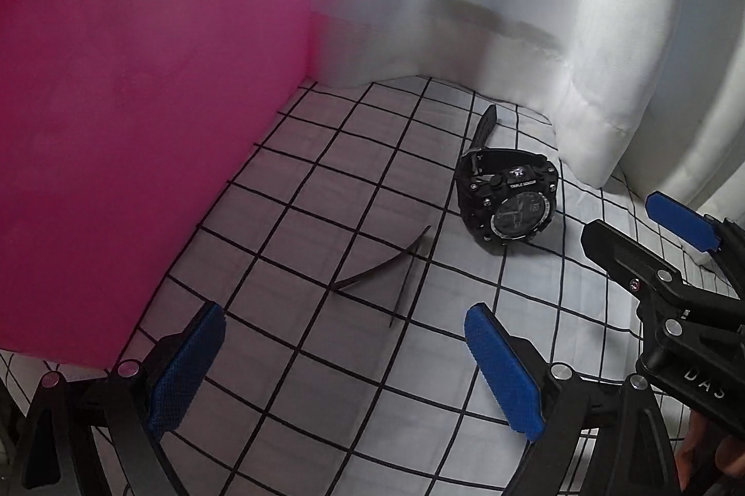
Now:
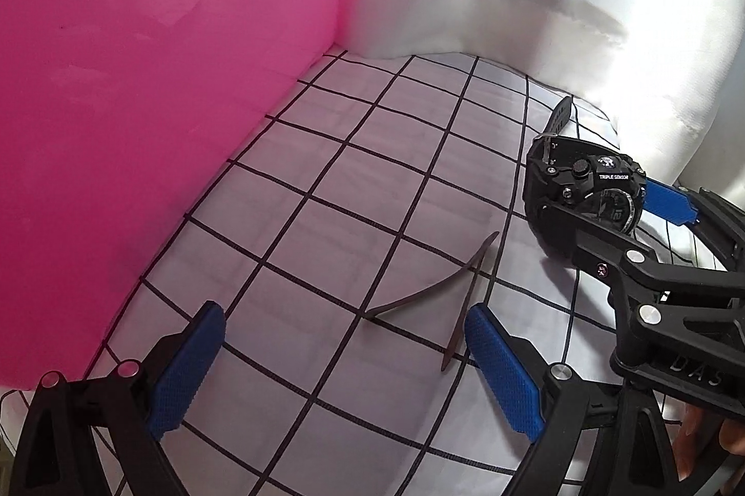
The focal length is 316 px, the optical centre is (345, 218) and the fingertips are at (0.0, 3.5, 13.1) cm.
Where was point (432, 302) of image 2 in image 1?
[381, 278]
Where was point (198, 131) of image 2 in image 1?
[198, 160]
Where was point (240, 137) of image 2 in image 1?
[234, 163]
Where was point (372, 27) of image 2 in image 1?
[336, 63]
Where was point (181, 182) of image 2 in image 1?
[189, 201]
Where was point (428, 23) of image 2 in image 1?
[385, 54]
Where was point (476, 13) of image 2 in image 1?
[429, 40]
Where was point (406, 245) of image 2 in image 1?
[362, 238]
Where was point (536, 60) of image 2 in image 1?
[482, 77]
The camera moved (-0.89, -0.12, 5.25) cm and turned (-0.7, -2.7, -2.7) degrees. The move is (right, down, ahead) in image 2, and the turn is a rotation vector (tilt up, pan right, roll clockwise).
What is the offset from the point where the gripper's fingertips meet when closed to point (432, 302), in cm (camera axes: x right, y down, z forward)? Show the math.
In image 1: (381, 278)
Lens distortion: too large to triangulate
Depth by eye ≈ 12.4 cm
Right of the camera ≈ 3.6 cm
Down from the camera ≈ 3.5 cm
Offset = (right, down, depth) - fingertips = (3.6, 3.5, 12.4) - (0.0, 3.5, 13.1) = (3.6, 0.0, -0.7) cm
Would the fingertips close on that exact spot? maybe
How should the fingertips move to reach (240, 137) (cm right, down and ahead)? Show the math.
In image 1: (234, 163)
Lens distortion: small
Without the rotation = (234, 163) rotated by (0.7, 2.7, 2.7) degrees = (253, 155)
Parallax in y = 155 - 137 = 18 px
Pixels from centre = 155 - 218 = -63 px
Depth = (focal length * move down - pixels from centre * move ahead) / parallax = (316 * (-0.12) - (-63) * 5.25) / 18 = (-37.92 - (-330.75)) / 18 = 292.83 / 18 = 16.3 cm
Right of the camera ≈ -5.8 cm
Down from the camera ≈ -4.4 cm
Offset = (right, down, depth) - fingertips = (-5.8, -4.4, 16.3) - (0.0, 3.5, 13.1) = (-5.8, -7.9, 3.2) cm
Would the fingertips close on that exact spot? no
